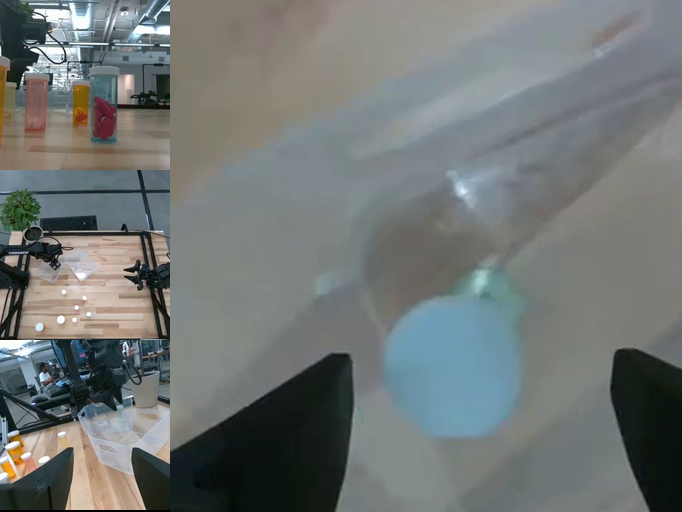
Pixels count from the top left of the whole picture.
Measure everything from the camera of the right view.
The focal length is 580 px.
The z-distance from the camera to the pale round cap located at x=453, y=373 is 11 cm.
